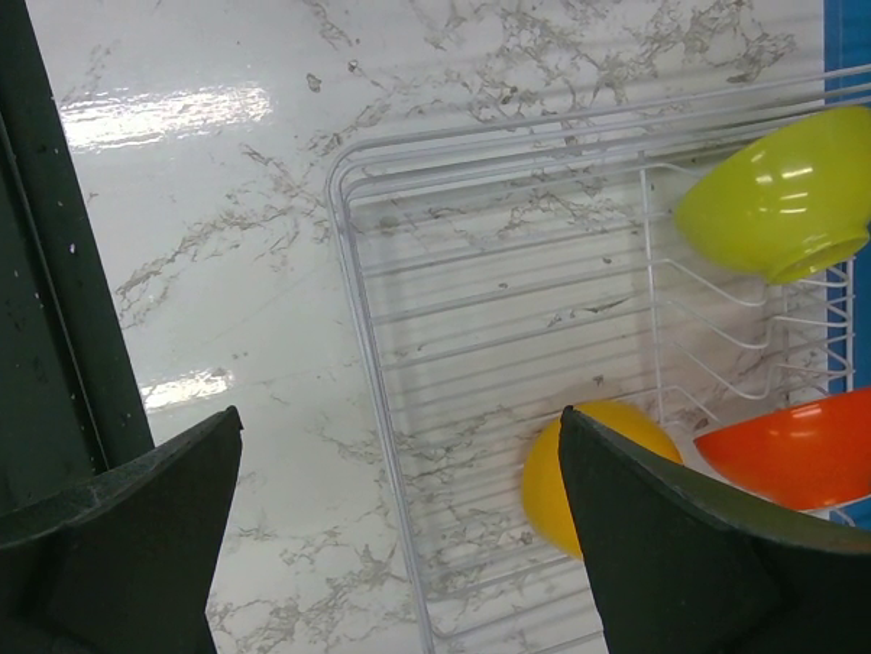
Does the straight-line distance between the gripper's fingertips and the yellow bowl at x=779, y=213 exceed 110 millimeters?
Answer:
Yes.
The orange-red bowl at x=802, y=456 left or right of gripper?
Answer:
Right.
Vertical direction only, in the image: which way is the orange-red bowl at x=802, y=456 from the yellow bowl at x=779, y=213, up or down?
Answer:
Down.
